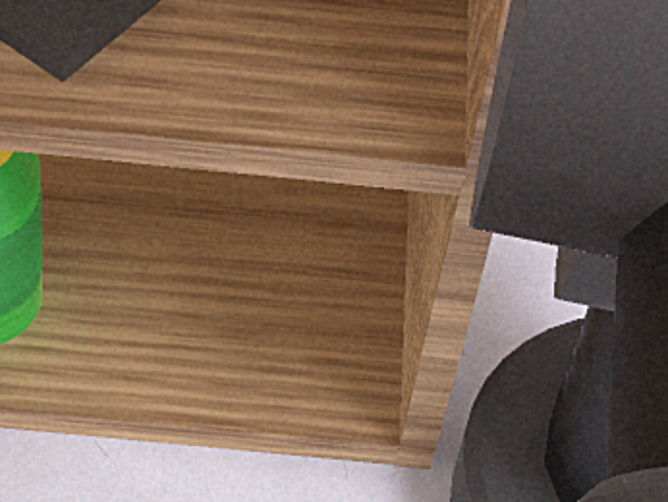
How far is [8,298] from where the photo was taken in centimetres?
63.9

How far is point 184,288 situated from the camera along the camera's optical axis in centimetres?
67.5

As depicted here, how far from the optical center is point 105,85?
21.47 inches

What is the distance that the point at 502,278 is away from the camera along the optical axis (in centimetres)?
70.5

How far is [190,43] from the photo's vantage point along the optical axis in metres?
0.557

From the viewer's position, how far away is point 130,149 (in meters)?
0.541

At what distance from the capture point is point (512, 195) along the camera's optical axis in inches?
10.62

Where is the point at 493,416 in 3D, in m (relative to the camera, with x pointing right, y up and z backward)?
(0.047, -0.049, -0.630)

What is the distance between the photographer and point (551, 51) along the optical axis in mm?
251

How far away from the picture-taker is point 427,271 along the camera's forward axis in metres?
0.614

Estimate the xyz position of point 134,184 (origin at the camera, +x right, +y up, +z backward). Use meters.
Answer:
(-0.066, 0.022, -0.698)
